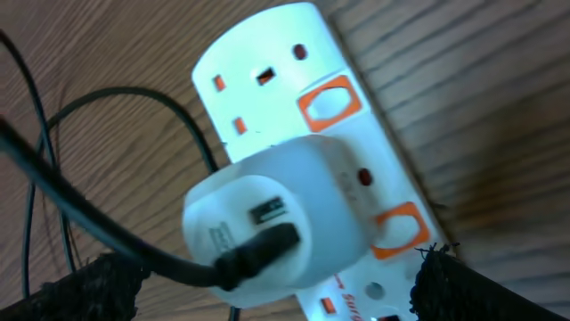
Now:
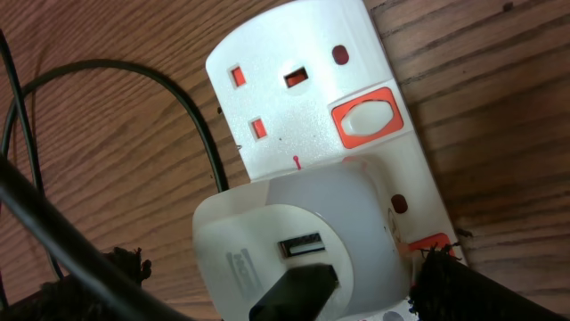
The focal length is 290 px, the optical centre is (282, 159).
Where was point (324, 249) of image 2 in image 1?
[286, 211]
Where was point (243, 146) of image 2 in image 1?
[228, 143]
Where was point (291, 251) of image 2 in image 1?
[261, 218]
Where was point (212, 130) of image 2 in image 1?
[206, 137]
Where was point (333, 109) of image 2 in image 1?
[298, 99]
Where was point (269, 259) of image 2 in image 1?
[243, 227]
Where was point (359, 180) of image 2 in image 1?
[312, 148]
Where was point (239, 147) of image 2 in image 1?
[225, 144]
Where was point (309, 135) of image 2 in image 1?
[281, 124]
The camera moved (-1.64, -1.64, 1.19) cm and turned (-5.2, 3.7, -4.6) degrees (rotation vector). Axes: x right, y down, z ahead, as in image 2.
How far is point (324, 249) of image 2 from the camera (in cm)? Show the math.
Same point in image 1: (286, 211)
Lens distortion: small
With the camera's turn undone = (286, 211) rotated by (5.2, -3.7, 4.6) degrees = (264, 184)
Parallax in y = 184 - 249 = -65 px
Pixels from centre = 184 - 159 = 25 px
Depth = (focal length · move down - pixels from centre · move ahead) / parallax = (290 · (-1.64) - 25 · 1.19) / (-65) = (-475.6 - 29.75) / (-65) = -505.35 / (-65) = 7.8 cm
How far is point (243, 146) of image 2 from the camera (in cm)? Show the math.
Same point in image 1: (228, 143)
Lens distortion: small
With the camera's turn undone = (228, 143) rotated by (5.2, -3.7, 4.6) degrees = (210, 111)
Parallax in y = 111 - 146 = -35 px
Pixels from centre = 111 - 159 = -48 px
Depth = (focal length · move down - pixels from centre · move ahead) / parallax = (290 · (-1.64) - (-48) · 1.19) / (-35) = (-475.6 - (-57.12)) / (-35) = -418.48 / (-35) = 12.0 cm
